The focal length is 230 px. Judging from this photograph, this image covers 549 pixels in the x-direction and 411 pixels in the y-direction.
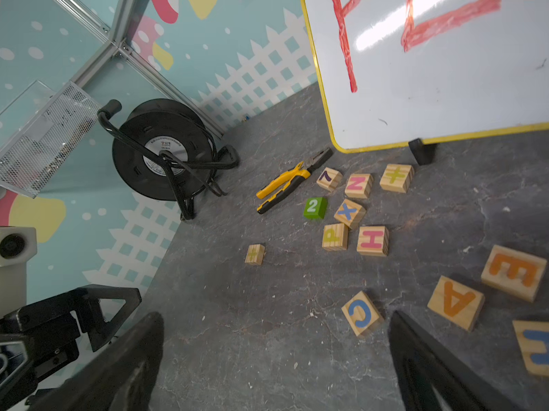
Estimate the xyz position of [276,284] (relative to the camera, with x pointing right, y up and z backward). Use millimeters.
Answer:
(4, -112, -357)

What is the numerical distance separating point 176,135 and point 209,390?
512mm

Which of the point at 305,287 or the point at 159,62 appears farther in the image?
the point at 159,62

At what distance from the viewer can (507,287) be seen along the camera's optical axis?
0.587 feet

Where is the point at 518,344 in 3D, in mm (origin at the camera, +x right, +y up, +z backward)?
(181, -96, -171)

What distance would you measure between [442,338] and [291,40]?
0.62 m

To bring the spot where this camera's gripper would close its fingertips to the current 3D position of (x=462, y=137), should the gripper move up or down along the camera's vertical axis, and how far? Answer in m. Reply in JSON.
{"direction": "up", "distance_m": 0.117}

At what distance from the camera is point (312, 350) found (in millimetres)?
271

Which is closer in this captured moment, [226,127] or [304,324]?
[304,324]

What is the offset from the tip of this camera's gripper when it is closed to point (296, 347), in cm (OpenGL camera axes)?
(2.6, -11.3, -18.9)

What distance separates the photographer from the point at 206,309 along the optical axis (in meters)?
0.44

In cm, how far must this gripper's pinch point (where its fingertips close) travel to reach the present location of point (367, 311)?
17.6

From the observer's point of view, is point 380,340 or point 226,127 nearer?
point 380,340

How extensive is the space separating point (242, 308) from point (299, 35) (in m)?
0.58

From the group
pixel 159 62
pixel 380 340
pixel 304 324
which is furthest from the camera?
pixel 159 62

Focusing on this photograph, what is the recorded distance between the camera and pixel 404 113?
0.907 feet

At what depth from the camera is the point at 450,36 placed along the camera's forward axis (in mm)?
222

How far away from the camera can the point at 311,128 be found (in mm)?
500

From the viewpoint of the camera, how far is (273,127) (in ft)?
2.03

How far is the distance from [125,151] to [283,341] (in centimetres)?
53.9

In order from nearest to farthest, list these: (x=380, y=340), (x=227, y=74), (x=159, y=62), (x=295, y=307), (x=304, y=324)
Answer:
(x=380, y=340), (x=304, y=324), (x=295, y=307), (x=227, y=74), (x=159, y=62)

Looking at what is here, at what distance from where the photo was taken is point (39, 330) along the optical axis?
22.2 centimetres

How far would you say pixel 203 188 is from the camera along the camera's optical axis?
699 mm

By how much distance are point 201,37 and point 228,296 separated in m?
0.65

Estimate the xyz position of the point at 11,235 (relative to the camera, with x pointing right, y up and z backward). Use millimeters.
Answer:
(-244, -26, -217)

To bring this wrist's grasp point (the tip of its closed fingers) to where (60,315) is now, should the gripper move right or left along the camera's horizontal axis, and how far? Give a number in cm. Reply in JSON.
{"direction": "left", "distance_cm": 22.0}

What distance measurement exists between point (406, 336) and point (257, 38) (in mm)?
685
